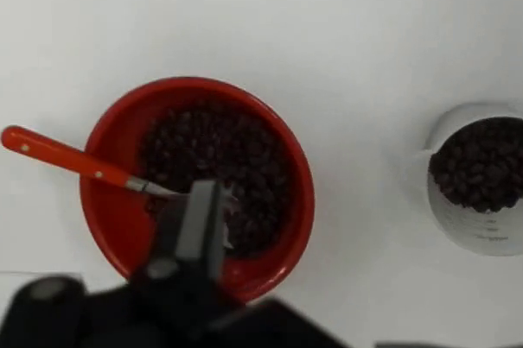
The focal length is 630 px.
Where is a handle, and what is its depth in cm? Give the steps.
Position in the image: (21, 139)
Opposite edges: (1, 133), (133, 179)
Size in pixels = √((133 - 1)² + (179 - 133)²) = 140 px
Actual size ≈ 9.5 cm
Depth = focal length × actual size / size in pixels = 630 × 9.5 / 140 = 42.8 cm
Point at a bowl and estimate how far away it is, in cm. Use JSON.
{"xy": [121, 224], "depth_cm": 48.7}
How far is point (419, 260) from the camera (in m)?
0.470
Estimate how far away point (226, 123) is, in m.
0.461
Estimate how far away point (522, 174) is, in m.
0.412
